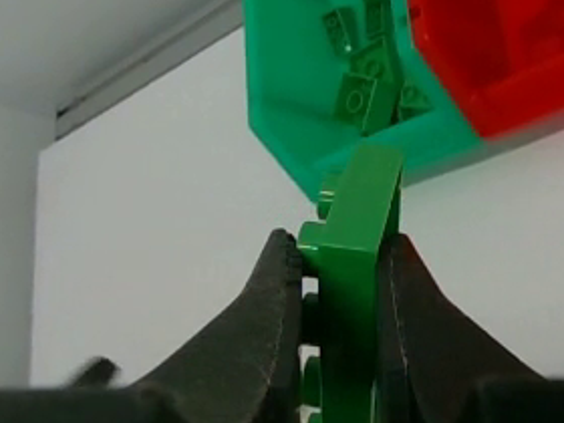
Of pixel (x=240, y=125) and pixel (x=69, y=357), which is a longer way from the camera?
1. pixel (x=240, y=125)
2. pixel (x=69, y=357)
2
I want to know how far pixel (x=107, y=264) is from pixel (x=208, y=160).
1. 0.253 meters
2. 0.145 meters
2
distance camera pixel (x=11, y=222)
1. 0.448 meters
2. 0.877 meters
2
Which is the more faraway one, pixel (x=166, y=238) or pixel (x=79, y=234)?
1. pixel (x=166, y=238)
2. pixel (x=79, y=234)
2
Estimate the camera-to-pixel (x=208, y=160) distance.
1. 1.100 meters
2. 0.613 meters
2
